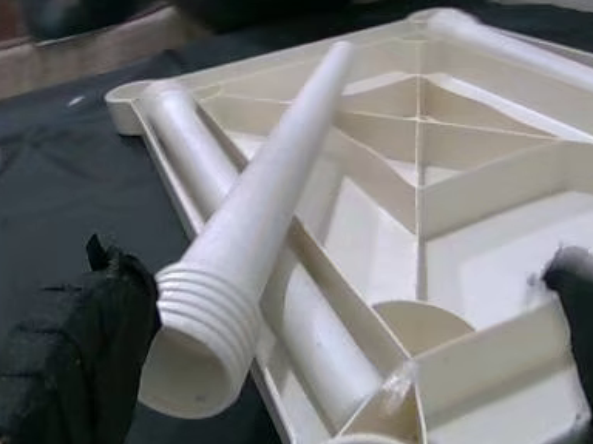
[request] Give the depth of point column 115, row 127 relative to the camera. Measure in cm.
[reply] 60.8 centimetres
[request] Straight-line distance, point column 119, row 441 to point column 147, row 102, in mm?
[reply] 472 millimetres
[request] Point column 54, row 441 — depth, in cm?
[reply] 6.9 centimetres
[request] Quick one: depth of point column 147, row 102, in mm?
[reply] 531 millimetres
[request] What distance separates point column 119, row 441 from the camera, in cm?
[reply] 8.9 centimetres
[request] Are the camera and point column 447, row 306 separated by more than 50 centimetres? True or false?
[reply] false
